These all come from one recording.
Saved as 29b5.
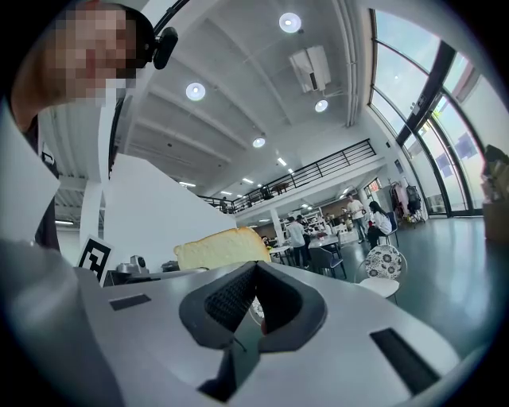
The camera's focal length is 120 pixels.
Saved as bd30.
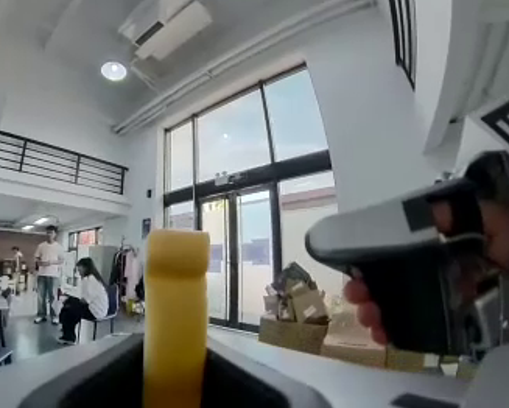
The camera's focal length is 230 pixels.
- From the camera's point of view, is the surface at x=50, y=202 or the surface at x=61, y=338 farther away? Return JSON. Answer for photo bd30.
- {"estimate": "surface at x=50, y=202"}
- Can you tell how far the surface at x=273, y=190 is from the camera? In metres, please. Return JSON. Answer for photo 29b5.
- {"estimate_m": 6.11}
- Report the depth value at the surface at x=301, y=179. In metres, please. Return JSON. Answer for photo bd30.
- {"estimate_m": 3.78}
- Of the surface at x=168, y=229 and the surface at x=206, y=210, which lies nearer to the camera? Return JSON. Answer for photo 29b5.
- {"estimate": "surface at x=168, y=229"}
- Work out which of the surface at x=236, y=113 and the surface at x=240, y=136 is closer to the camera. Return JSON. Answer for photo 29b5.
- {"estimate": "surface at x=236, y=113"}
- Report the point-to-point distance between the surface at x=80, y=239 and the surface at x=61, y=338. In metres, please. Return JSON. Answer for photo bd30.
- {"estimate_m": 5.53}
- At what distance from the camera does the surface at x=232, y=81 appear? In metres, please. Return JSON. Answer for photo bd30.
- {"estimate_m": 4.24}
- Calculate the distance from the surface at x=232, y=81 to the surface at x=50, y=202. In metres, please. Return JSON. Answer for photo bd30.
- {"estimate_m": 4.34}
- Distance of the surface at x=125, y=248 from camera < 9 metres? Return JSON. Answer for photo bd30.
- {"estimate": true}
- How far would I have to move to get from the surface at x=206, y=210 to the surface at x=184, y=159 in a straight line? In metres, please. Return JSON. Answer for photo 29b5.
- {"estimate_m": 4.30}
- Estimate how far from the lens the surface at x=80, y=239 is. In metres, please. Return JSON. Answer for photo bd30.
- {"estimate_m": 6.28}
